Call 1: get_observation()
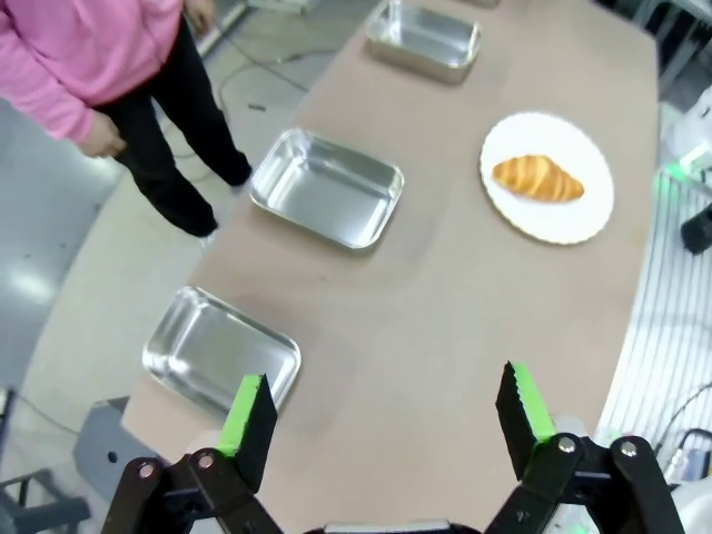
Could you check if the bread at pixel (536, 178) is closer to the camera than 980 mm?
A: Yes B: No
A
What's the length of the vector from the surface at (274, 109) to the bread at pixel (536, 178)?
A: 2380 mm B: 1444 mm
B
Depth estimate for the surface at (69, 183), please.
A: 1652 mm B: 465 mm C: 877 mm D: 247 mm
A
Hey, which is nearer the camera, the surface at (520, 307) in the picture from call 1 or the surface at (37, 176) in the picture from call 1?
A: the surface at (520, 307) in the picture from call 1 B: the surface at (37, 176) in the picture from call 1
A
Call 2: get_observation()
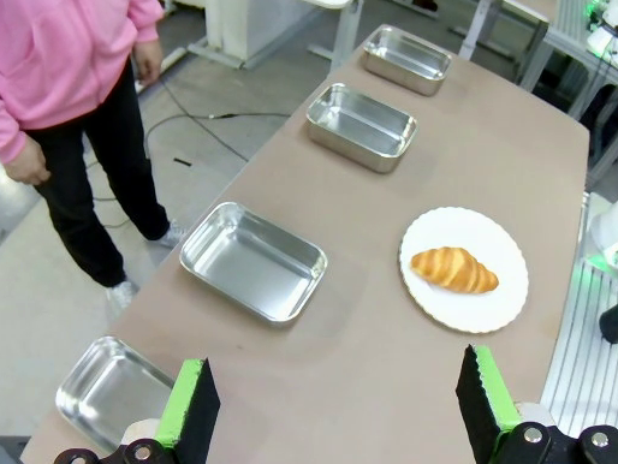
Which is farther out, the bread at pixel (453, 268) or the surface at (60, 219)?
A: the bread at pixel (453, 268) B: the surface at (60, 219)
B
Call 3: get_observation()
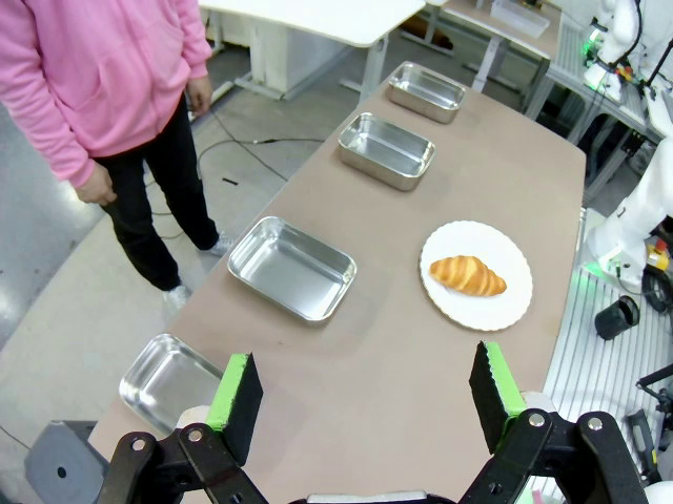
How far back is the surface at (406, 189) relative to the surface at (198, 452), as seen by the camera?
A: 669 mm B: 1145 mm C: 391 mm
A
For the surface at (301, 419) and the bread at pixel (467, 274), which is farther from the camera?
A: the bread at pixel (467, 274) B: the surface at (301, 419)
A
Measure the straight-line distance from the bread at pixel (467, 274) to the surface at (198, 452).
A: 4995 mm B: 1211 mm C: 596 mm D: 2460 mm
C
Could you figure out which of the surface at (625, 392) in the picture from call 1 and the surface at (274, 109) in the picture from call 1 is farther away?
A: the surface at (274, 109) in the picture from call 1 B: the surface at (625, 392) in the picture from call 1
A
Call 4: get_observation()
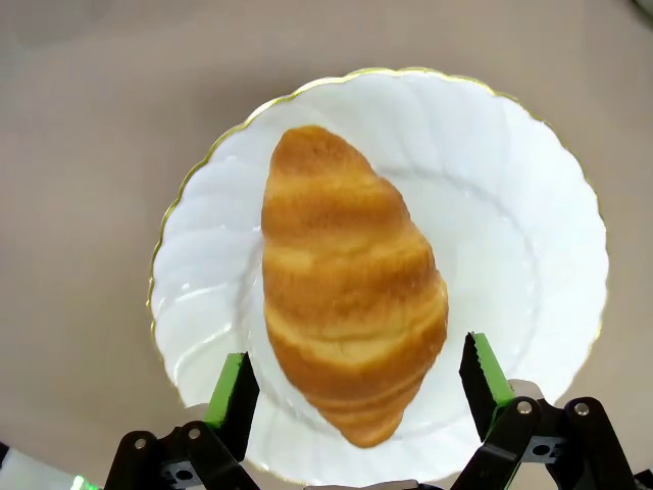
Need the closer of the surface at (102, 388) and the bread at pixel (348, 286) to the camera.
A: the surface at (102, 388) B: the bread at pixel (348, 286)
B
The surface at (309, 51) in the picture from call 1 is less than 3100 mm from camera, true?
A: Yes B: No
A
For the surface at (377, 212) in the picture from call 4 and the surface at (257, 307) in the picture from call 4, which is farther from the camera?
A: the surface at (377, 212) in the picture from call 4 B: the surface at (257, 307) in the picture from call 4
B
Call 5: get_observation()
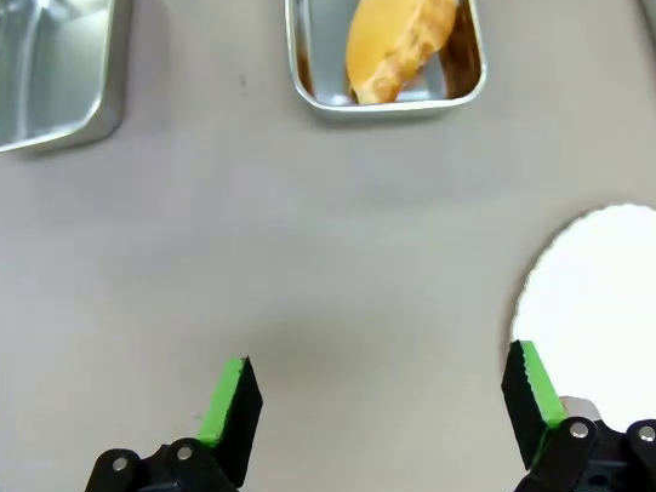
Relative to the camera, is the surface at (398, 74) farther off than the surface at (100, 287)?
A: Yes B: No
B
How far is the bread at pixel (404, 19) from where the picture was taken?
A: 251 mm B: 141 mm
A
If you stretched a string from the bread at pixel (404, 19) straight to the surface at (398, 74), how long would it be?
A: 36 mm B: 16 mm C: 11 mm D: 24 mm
A
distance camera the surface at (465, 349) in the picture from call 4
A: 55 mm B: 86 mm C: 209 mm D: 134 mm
D
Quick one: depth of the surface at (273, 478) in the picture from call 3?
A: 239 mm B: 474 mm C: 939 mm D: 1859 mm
B
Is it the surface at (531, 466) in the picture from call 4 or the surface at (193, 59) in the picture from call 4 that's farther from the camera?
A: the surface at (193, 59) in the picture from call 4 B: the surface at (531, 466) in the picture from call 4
B
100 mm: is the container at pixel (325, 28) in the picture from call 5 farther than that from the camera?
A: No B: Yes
B
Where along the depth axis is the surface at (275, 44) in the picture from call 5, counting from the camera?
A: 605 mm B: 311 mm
B
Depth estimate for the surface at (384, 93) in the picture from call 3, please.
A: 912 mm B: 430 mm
A
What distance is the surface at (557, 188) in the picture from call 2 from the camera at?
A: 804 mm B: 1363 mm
A
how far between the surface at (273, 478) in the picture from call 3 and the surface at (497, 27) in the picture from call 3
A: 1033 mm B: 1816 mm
B
